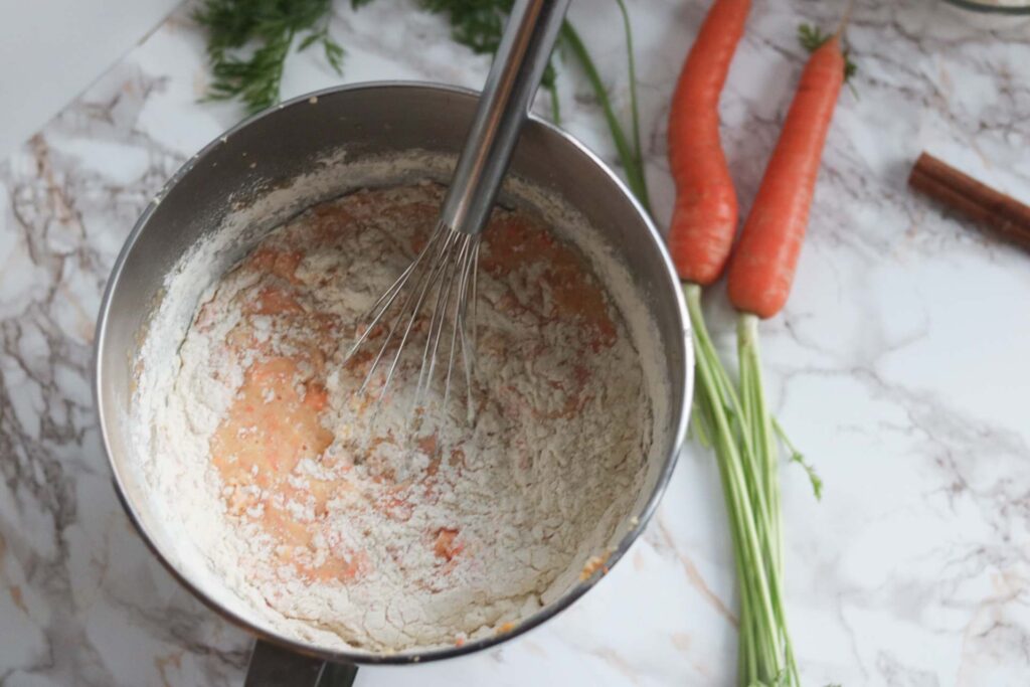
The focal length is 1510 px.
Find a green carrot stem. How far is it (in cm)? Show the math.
Location: (739, 501)
Endpoints: (693, 285), (774, 674)
Size in the image = √((774 - 693)² + (674 - 285)²) = 397 px
Real size ≈ 16.4 cm
Distance = focal length · real size / size in the image = 1510 · 16.4 / 397 = 62.4 cm
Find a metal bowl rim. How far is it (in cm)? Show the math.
Location: (426, 653)
Endpoints: (105, 295), (661, 492)
Size in the image = √((661 - 105)² + (492 - 295)²) = 590 px
Real size ≈ 20.5 cm
Distance = focal length · real size / size in the image = 1510 · 20.5 / 590 = 52.5 cm
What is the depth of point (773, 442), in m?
0.638
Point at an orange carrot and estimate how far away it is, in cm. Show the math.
Location: (787, 190)
Endpoints: (747, 312), (839, 32)
Size in the image = √((839 - 747)² + (312 - 32)²) = 295 px
Real size ≈ 12.7 cm
Distance = focal length · real size / size in the image = 1510 · 12.7 / 295 = 65.0 cm
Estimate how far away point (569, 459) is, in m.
0.598
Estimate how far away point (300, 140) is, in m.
0.591
